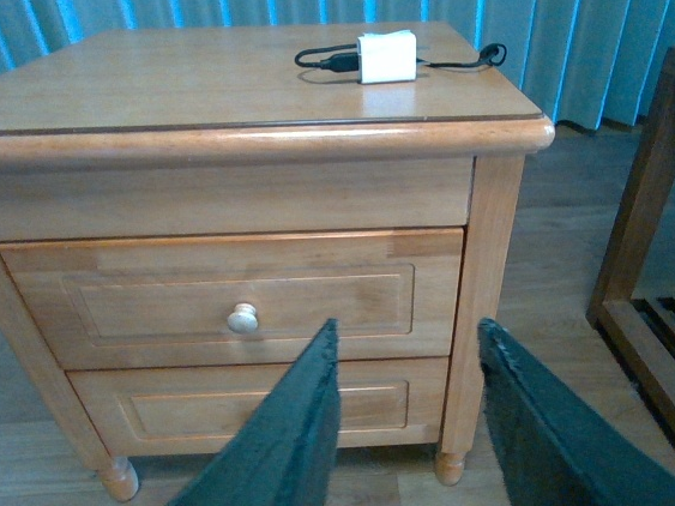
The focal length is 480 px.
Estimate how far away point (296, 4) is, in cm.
131.6
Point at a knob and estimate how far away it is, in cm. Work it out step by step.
Location: (242, 318)
Edge pixels: (227, 318), (257, 318)
Span in the image = 257 − 227 = 30 px
True span ≈ 2.4 cm
Depth = focal length × true span ÷ span in the image = 480 × 2.4 ÷ 30 = 38.4 cm
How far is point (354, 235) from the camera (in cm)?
37.5
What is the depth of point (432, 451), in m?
0.632
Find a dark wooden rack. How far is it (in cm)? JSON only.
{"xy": [644, 188], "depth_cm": 69.6}
